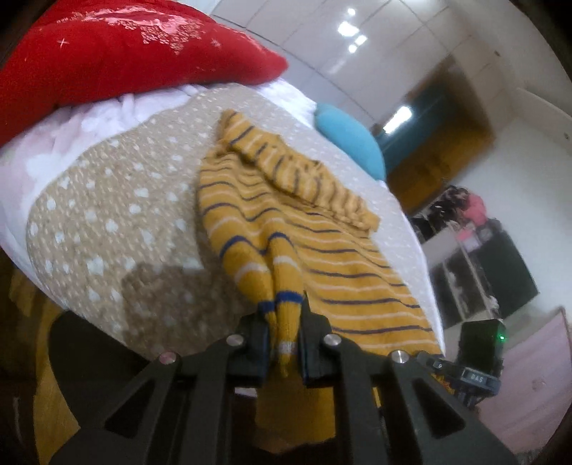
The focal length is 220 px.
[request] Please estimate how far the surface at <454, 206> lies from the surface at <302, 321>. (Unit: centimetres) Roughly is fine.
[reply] 248 centimetres
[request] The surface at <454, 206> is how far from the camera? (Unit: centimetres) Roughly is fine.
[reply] 178 centimetres
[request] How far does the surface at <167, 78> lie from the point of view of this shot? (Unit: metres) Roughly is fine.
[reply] 0.30 metres
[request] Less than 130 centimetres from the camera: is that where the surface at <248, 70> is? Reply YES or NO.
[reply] YES
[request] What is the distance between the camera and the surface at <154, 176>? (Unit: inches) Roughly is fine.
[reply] 7 inches
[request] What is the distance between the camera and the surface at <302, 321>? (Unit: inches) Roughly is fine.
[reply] 4 inches
